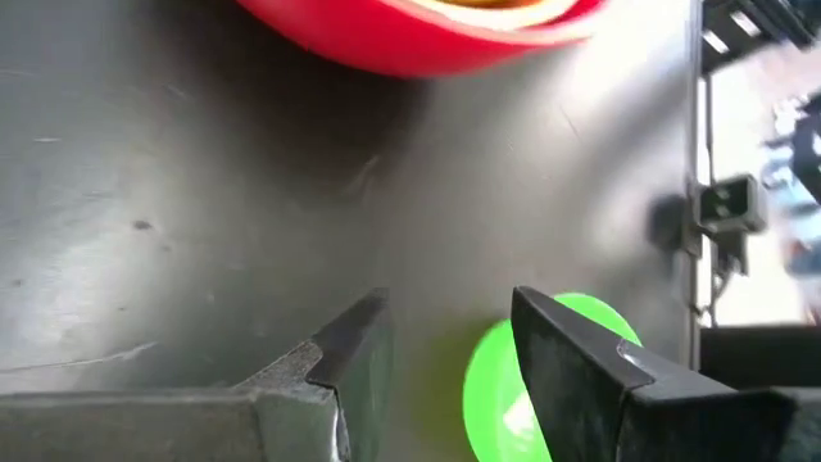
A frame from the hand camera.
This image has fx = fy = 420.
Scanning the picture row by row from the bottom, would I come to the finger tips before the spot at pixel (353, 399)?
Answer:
No.
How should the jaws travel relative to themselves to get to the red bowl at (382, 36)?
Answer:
0.022 metres left, 0.072 metres up and 0.072 metres forward.
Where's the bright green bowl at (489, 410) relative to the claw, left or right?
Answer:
Easy: right.
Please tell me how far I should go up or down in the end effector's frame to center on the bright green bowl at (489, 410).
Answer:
0.104 metres down in the tool frame.
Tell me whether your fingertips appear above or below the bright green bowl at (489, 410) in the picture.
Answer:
The fingertips appear above the bright green bowl at (489, 410) in the picture.
